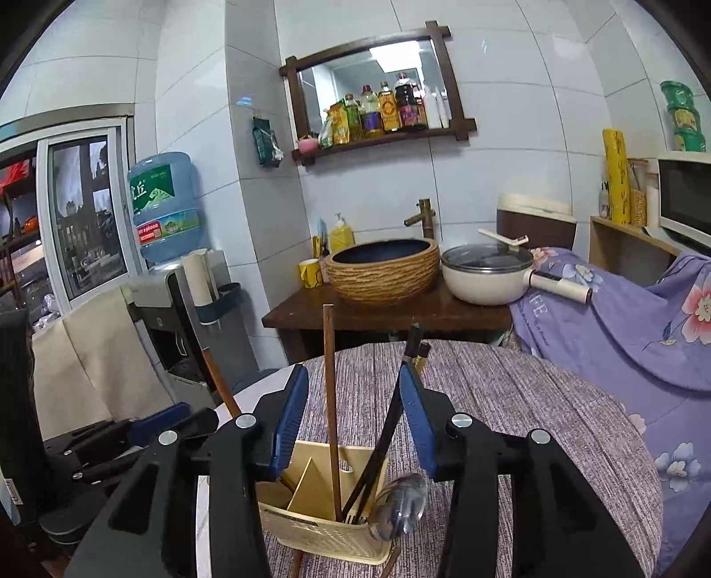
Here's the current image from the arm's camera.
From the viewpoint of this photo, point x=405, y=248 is 101.7 centimetres away.
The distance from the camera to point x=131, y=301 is 81.0 centimetres.
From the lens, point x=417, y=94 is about 77.1 centimetres away.
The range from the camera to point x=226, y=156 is 77.3 centimetres.
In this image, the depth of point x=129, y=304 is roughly 80.7 centimetres.
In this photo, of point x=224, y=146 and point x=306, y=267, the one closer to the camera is point x=224, y=146.
